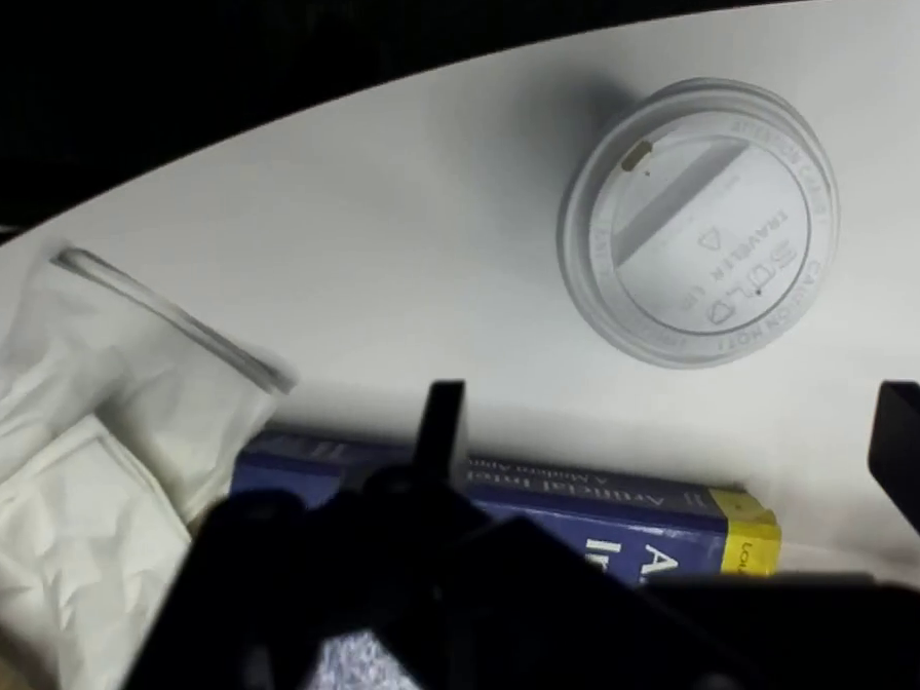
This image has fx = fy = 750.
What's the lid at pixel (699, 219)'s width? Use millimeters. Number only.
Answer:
85
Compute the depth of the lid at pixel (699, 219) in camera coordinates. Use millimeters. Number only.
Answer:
223
